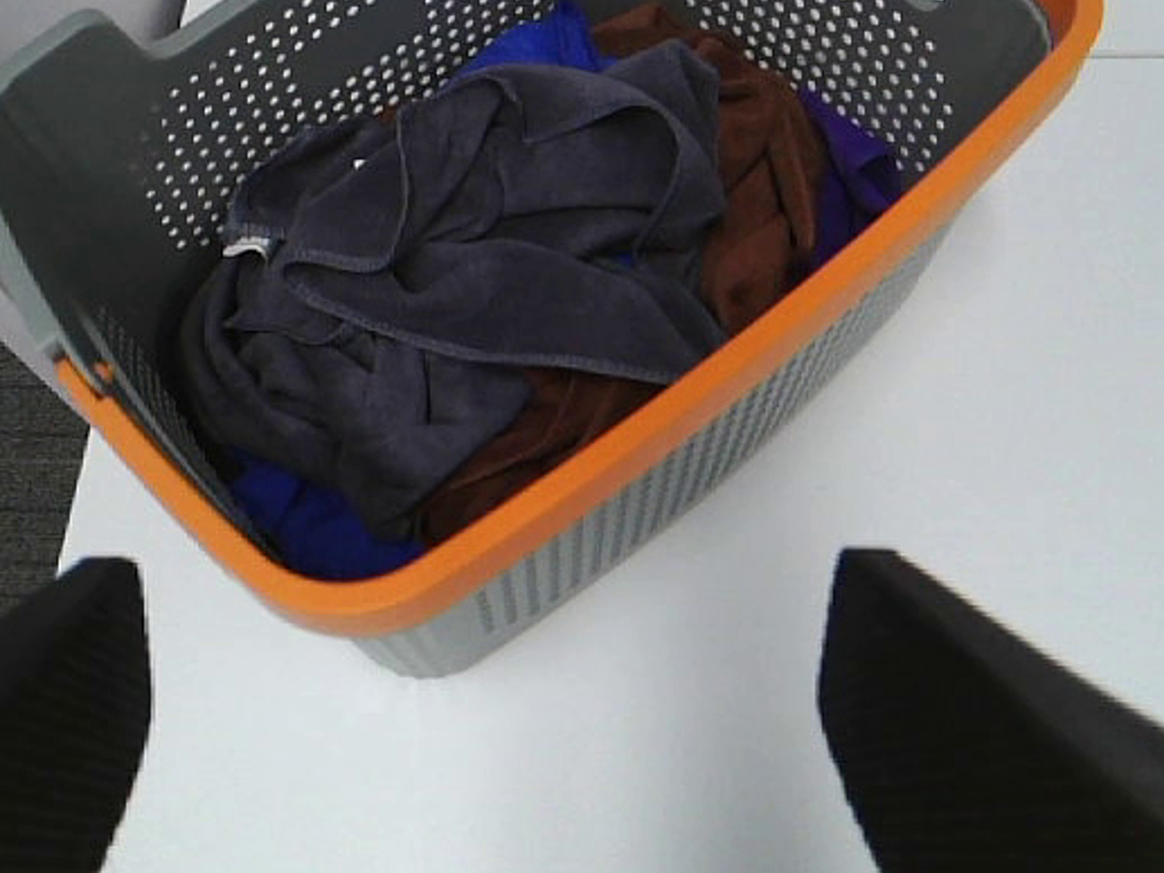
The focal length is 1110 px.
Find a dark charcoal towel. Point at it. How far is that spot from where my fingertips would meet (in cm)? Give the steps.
Where the fingertips would meet: at (481, 632), depth ≈ 12.1 cm
Dark charcoal towel: at (458, 232), depth ≈ 50.2 cm
Forward = object depth - fingertip depth = 50.2 - 12.1 = 38.1 cm
Right of the fingertips ≈ -1.1 cm
Down from the fingertips ≈ -8.0 cm
Distance = √(forward² + right² + down²) = √(38.1² + (-1.1)² + (-8.0)²) = 38.9 cm
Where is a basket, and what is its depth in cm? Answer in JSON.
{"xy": [104, 147], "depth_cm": 46.4}
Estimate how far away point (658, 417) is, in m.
0.33
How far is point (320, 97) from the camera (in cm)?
54.1
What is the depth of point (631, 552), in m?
0.50
